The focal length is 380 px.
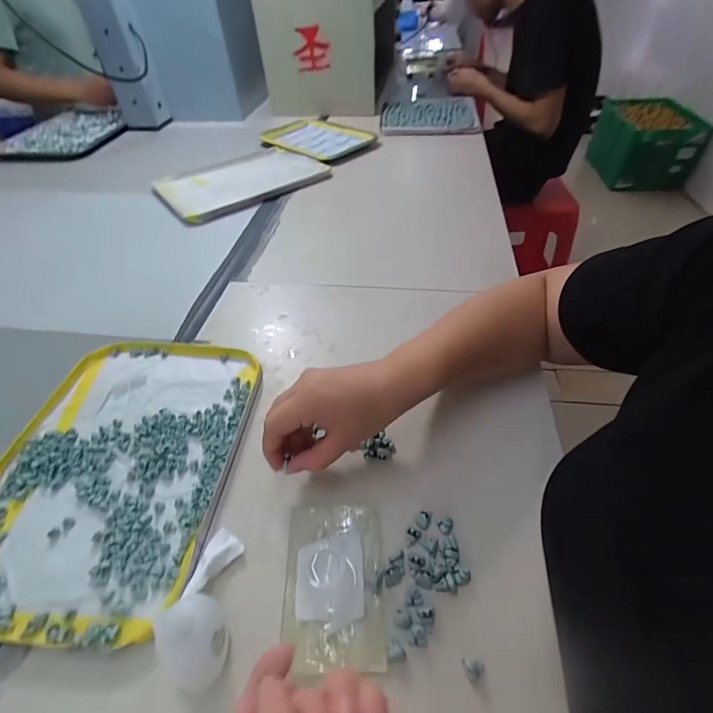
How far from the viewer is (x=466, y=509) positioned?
30.5 centimetres

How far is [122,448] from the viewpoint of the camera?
0.355 meters

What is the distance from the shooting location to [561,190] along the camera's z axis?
1.241 m

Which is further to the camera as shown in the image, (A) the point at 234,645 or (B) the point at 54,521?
(B) the point at 54,521

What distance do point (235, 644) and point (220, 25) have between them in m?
1.275

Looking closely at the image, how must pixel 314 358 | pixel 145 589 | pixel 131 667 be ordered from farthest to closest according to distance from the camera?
pixel 314 358 → pixel 145 589 → pixel 131 667

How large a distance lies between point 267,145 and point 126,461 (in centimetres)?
81.4

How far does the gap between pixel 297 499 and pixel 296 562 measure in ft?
0.156

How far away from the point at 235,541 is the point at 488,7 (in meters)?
1.589

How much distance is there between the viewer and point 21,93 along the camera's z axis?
1.193m

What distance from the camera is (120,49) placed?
3.081ft

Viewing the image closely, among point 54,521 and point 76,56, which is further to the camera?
point 76,56

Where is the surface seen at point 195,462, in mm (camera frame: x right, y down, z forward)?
(-144, 95, 343)

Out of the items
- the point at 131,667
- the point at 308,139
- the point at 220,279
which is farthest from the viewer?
the point at 308,139

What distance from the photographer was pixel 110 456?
351 millimetres

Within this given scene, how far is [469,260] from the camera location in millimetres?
1298

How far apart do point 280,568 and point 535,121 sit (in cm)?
125.5

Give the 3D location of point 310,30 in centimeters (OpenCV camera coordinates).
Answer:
(-11.3, -80.6, 95.0)

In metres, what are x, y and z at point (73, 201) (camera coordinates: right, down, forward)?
(-0.564, -0.310, 0.768)

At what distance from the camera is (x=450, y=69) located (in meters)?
1.202

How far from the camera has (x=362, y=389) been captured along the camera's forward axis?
28.4 centimetres

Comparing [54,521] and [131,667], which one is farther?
[54,521]

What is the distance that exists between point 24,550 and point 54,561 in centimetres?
3.0
